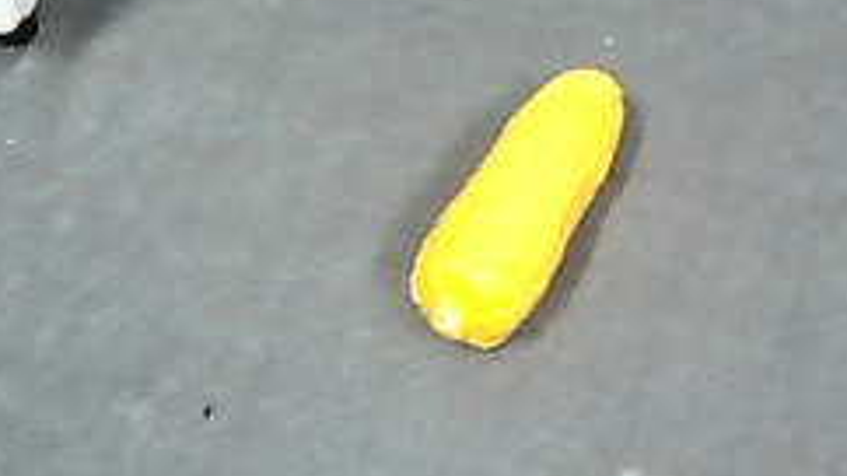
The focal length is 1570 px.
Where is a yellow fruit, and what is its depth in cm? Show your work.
Position in the image: (491, 257)
Endpoints: (472, 175), (573, 231)
Size in the image = sqrt((573 - 472)^2 + (231 - 175)^2) = 115 px
Physical size ≈ 4.1 cm
Depth = focal length * physical size / size in the image = 1570 * 4.1 / 115 = 56.0 cm
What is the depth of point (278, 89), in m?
0.63
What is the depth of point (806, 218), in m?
0.60
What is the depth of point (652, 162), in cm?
61.7
